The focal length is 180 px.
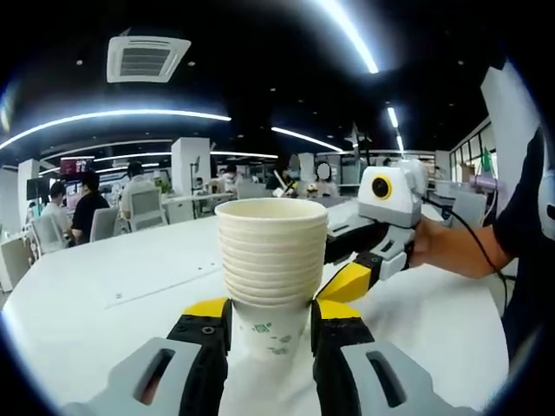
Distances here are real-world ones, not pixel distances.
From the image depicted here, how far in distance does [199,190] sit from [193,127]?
1940 millimetres

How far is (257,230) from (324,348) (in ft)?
0.211

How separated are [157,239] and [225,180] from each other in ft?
11.262

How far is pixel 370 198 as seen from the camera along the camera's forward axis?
0.194 m

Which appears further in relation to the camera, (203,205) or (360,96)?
(203,205)

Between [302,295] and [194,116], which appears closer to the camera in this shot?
[302,295]

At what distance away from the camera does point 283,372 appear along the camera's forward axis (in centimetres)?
13.8

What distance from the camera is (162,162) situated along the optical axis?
5271 mm

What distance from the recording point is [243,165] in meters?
5.475

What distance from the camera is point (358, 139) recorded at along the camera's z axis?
5.575ft

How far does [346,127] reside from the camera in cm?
455.6

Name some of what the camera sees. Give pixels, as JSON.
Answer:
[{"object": "table", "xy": [78, 295]}]

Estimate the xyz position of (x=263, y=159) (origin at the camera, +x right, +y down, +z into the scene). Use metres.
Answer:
(-0.354, -1.774, 5.442)

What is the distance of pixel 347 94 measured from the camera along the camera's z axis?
9.271 feet

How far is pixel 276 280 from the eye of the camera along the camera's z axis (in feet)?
0.311

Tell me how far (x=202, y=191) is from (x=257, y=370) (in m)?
4.278

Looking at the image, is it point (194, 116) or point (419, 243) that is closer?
point (419, 243)

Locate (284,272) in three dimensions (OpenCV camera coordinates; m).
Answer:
(0.005, 0.029, 0.094)
